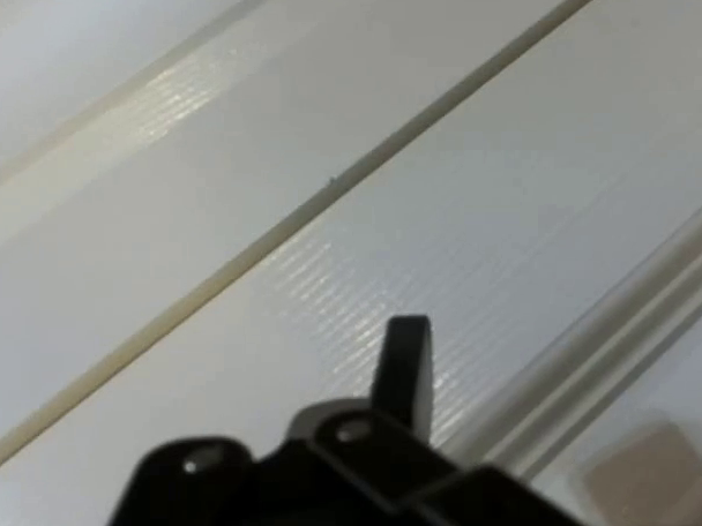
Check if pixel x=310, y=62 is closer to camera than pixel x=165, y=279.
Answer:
no
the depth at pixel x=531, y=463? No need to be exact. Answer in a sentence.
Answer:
The distance between the camera and pixel x=531, y=463 comes out to 18 centimeters.
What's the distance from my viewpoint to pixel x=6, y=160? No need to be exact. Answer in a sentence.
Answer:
Pixel x=6, y=160 has a depth from the camera of 32 centimeters.
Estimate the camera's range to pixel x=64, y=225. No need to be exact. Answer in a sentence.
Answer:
In this image, the depth of pixel x=64, y=225 is roughly 28 centimeters.
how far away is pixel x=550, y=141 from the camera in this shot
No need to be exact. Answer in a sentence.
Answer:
Pixel x=550, y=141 appears at a camera distance of 23 centimeters.
